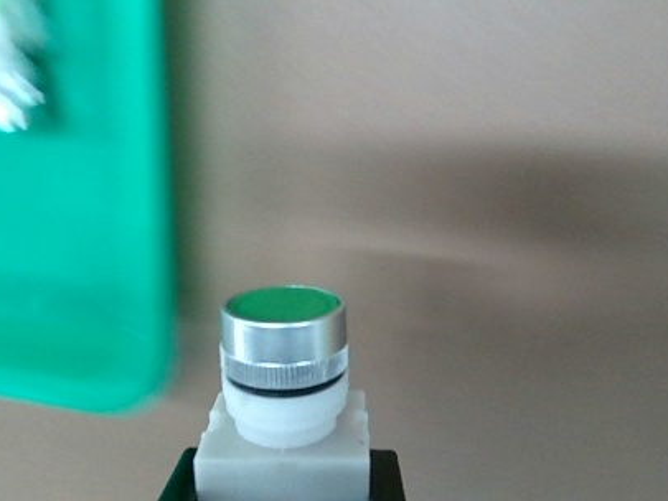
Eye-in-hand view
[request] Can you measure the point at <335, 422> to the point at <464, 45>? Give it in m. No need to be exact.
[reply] 0.14 metres
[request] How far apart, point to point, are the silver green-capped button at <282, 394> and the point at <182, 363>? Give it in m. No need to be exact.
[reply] 0.17 metres
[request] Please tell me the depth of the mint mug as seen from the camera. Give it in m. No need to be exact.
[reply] No mint mug in view
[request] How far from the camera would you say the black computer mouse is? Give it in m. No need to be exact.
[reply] No black computer mouse visible
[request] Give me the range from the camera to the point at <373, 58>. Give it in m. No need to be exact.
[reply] 0.23 metres
